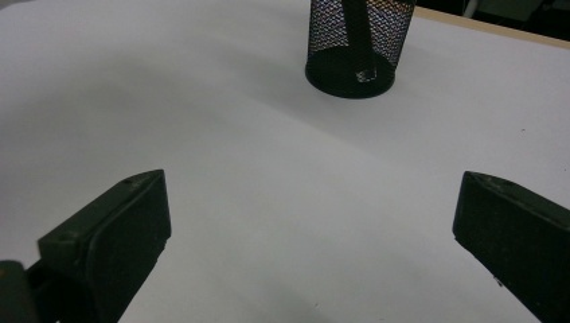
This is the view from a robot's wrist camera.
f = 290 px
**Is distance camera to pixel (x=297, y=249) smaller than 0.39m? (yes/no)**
Yes

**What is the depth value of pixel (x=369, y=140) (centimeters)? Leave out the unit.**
22

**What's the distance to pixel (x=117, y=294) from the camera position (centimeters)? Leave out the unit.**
6

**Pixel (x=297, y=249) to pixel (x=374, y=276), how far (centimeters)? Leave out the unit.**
4

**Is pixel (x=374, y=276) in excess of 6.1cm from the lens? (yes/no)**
Yes

